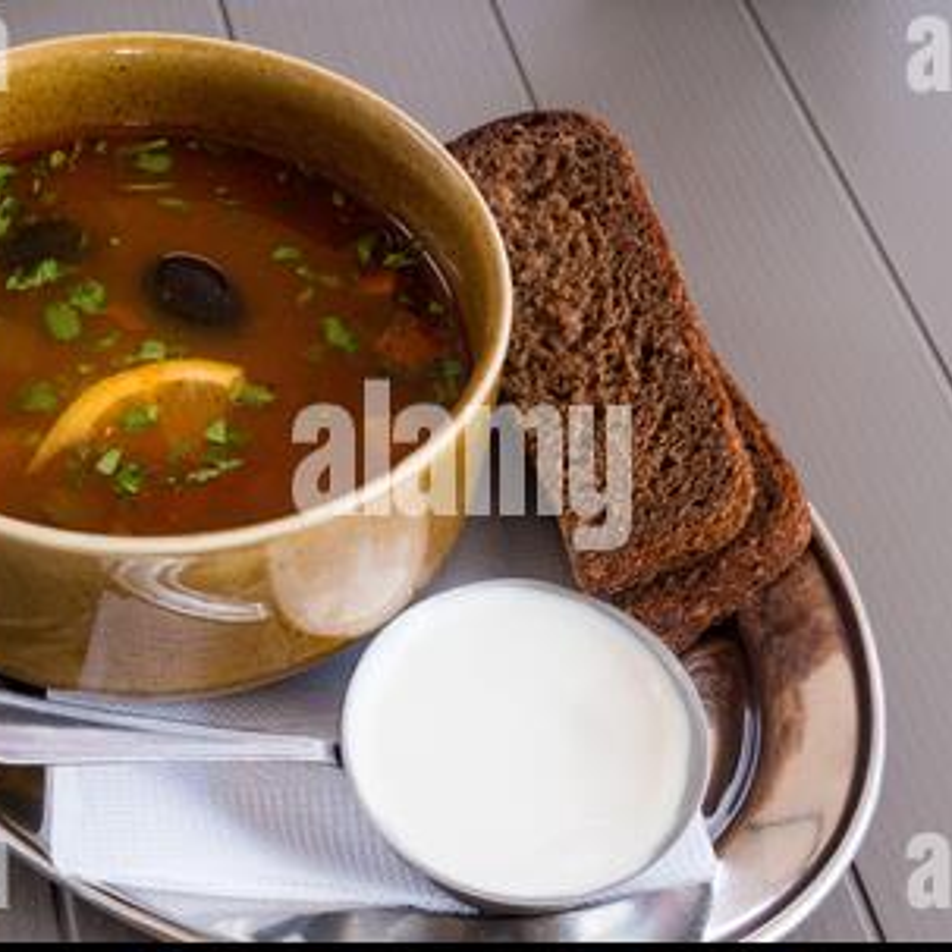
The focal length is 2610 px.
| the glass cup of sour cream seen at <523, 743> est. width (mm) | 66 |
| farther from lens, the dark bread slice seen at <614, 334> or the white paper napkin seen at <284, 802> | dark bread slice |
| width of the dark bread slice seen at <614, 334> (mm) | 42 |
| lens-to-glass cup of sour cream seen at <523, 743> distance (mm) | 471 |
